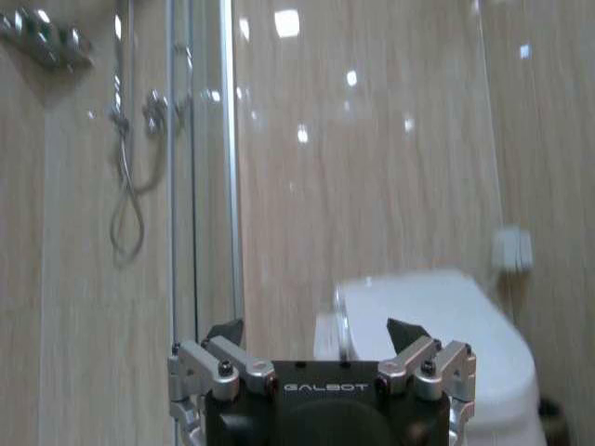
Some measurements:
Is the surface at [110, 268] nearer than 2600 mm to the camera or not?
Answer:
Yes.
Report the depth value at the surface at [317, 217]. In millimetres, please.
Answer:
Around 1265 mm.
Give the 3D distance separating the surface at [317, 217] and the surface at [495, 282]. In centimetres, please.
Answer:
Around 72.5 cm.
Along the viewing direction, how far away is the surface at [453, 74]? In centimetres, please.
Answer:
Around 129.9 cm.
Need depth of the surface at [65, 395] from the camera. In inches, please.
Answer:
Around 48.9 in.
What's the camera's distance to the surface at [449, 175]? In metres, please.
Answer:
Around 1.249 m.
